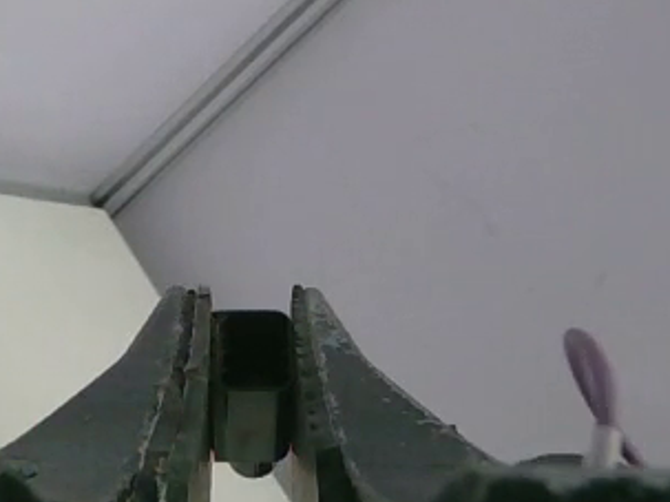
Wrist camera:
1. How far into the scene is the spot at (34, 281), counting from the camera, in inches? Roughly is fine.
27 inches, roughly.
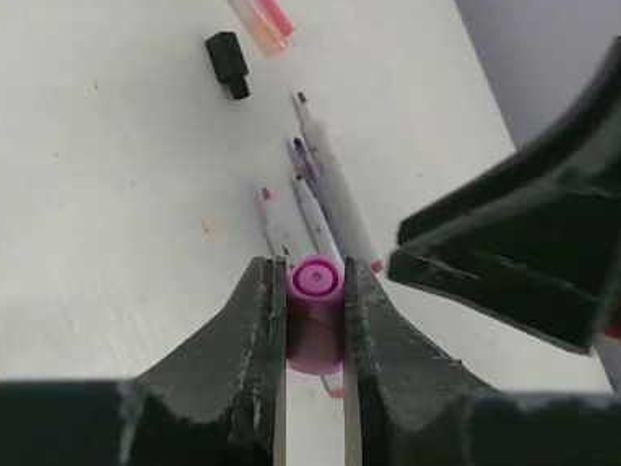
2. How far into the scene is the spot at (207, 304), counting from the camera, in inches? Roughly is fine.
11 inches, roughly.
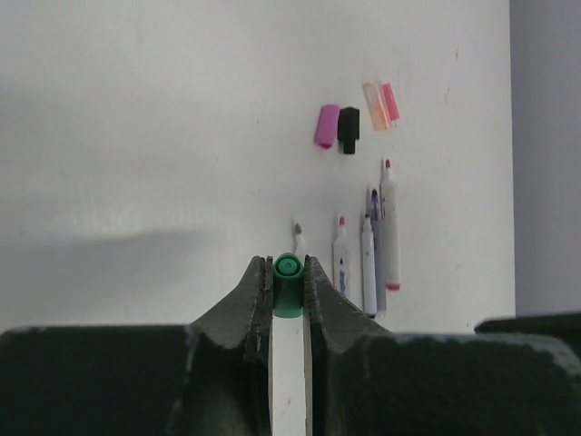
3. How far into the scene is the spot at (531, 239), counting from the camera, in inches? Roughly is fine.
21 inches, roughly.
